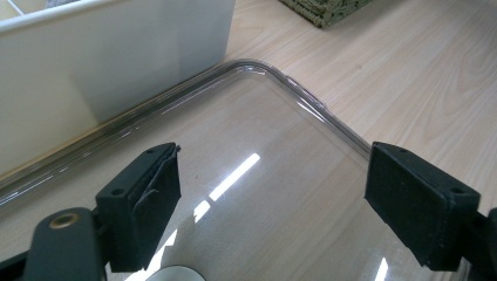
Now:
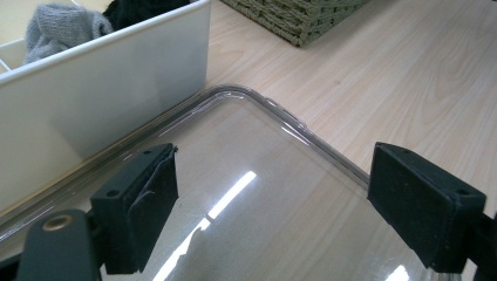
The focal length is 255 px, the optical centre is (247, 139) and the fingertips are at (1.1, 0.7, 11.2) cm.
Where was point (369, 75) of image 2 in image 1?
[391, 62]
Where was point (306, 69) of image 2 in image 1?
[327, 51]
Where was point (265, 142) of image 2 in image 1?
[283, 120]
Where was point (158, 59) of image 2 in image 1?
[184, 22]
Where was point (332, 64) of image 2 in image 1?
[354, 48]
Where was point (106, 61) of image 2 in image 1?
[129, 17]
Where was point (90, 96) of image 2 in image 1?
[111, 54]
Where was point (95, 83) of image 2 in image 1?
[116, 40]
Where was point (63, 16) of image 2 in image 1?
out of view
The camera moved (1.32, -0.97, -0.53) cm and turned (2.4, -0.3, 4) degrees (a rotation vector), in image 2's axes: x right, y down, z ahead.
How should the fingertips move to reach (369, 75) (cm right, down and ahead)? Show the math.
Same point in image 1: (391, 62)
Lens distortion: small
With the camera's turn undone = (391, 62) rotated by (-2.4, 0.3, -4) degrees = (386, 64)
Disparity in x = 386 - 369 = 17 px
Pixels from centre = 386 - 247 = 139 px
Depth = (focal length * move right - pixels from centre * move ahead) / disparity = (255 * 1.32 - 139 * (-0.53)) / 17 = (336.6 - (-73.67)) / 17 = 410.27 / 17 = 24.1 cm
Right of the camera ≈ 11.7 cm
Down from the camera ≈ -6.2 cm
From the fingertips = (right, down, depth) - fingertips = (11.7, -6.2, 24.1) - (1.1, 0.7, 11.2) = (10.6, -6.9, 12.9) cm
Would closing now pinch that exact spot? no
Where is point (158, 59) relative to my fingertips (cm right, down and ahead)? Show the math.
Same point in image 1: (184, 22)
Lens distortion: small
With the camera's turn undone = (184, 22) rotated by (-2.4, 0.3, -4) degrees = (179, 39)
Disparity in x = 179 - 158 = 21 px
Pixels from centre = 179 - 247 = -68 px
Depth = (focal length * move right - pixels from centre * move ahead) / disparity = (255 * 1.32 - (-68) * (-0.53)) / 21 = (336.6 - 36.04) / 21 = 300.56 / 21 = 14.3 cm
Right of the camera = (x - centre x) * depth / focal length = (158 - 247) * 14.3 / 255 = -5.0 cm
Down from the camera = (y - centre y) * depth / focal length = (59 - 139) * 14.3 / 255 = -4.5 cm
From the fingertips = (right, down, depth) - fingertips = (-5.0, -4.5, 14.3) - (1.1, 0.7, 11.2) = (-6.1, -5.2, 3.1) cm
Would closing now pinch that exact spot? no
